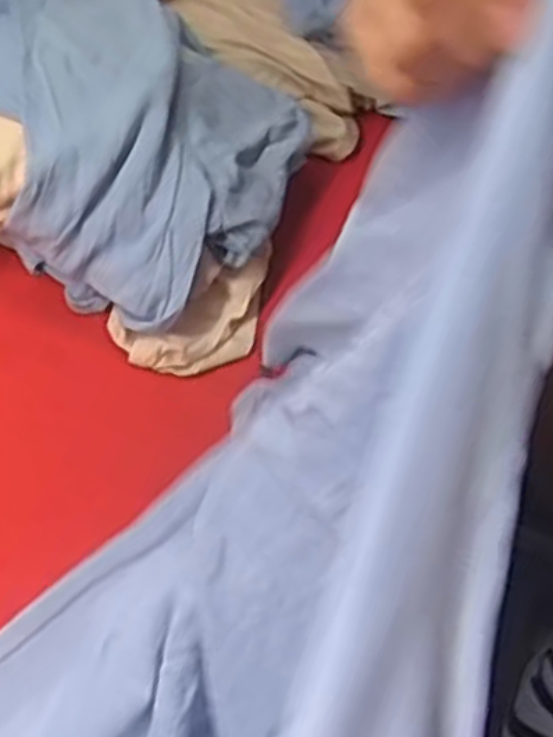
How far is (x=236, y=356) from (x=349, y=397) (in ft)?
0.786

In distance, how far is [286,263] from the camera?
63.5 centimetres

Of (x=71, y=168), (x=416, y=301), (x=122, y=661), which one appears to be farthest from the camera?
(x=71, y=168)

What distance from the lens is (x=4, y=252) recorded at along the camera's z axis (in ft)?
2.011

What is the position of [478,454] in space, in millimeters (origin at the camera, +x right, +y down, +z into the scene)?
(48, 20, 234)

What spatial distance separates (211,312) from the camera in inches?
23.66

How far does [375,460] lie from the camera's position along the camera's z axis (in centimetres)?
36.8

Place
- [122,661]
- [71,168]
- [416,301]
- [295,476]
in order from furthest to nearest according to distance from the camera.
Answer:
[71,168] > [122,661] > [295,476] > [416,301]

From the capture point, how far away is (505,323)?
0.233 m

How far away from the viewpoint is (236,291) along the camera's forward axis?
0.613 meters

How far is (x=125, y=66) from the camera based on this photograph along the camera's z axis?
584 millimetres

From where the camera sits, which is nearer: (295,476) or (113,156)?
(295,476)

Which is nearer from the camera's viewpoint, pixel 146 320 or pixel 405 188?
pixel 405 188

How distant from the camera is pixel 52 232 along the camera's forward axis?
1.805ft

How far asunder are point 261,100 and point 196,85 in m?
0.053

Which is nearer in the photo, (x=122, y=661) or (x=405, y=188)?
(x=405, y=188)

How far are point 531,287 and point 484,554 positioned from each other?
64 mm

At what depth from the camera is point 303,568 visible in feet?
1.328

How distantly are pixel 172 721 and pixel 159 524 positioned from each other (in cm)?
8.9

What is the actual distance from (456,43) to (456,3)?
0.013 metres

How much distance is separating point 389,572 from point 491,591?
4.16 inches

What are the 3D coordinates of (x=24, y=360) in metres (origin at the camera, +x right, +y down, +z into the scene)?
(-0.158, -0.005, 0.578)

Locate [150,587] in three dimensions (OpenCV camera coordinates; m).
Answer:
(-0.061, 0.105, 0.456)
